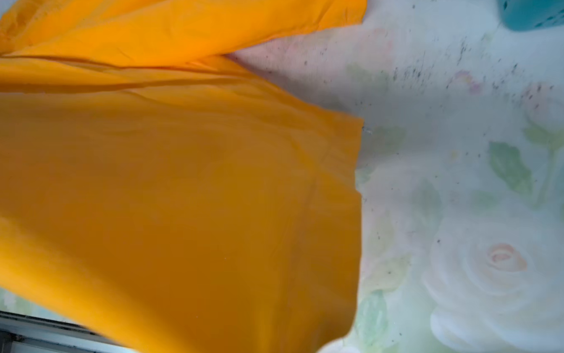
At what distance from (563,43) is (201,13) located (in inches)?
13.58

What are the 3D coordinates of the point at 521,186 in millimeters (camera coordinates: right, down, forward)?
(214, 7, 264)

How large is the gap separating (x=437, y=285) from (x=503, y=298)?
0.169ft

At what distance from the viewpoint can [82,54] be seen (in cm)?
31.3

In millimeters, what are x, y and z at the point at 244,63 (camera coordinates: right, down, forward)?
(-45, -126, 335)

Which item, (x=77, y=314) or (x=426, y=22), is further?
(x=426, y=22)

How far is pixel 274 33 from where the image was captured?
0.300 meters

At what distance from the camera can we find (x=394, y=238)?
28.0cm

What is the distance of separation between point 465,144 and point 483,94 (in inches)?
1.94

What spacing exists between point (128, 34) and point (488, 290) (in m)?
0.422

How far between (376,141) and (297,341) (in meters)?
0.238

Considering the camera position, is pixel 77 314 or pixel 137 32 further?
pixel 137 32

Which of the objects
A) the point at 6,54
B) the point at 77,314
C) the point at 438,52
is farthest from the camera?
the point at 6,54

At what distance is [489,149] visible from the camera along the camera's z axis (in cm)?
27.3

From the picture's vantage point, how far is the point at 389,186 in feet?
0.941

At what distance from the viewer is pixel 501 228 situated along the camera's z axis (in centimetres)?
26.3

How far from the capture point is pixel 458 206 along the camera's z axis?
273 mm

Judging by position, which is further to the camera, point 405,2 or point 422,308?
point 405,2

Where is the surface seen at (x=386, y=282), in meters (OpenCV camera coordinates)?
(0.098, 0.093, 0.276)

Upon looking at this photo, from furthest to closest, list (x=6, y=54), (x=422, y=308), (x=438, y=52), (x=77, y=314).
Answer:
(x=6, y=54) > (x=438, y=52) > (x=422, y=308) > (x=77, y=314)

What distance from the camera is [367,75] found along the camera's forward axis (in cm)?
30.5

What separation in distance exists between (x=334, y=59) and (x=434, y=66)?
0.100 m

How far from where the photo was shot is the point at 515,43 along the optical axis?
28.0 cm
